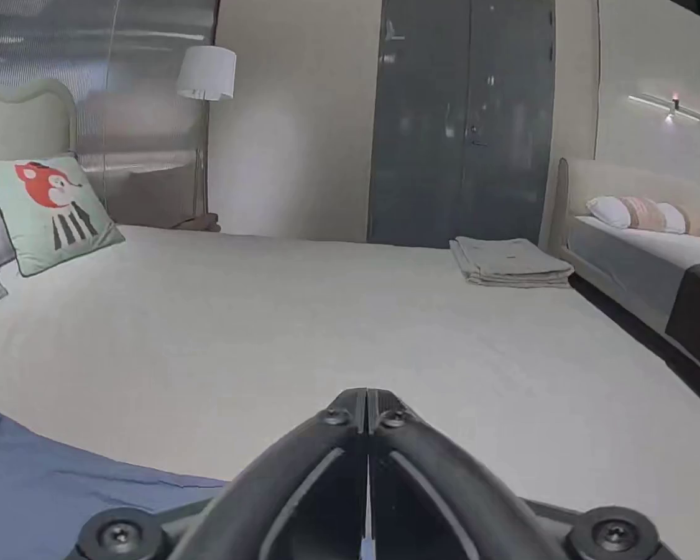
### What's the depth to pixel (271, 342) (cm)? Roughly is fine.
approximately 57 cm

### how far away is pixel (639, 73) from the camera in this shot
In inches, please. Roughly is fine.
approximately 79 in

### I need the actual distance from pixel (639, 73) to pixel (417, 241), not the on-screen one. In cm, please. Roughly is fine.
approximately 258 cm

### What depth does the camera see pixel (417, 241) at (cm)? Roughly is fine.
approximately 277 cm

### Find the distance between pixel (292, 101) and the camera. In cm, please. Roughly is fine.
approximately 248 cm

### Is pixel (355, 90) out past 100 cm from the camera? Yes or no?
yes

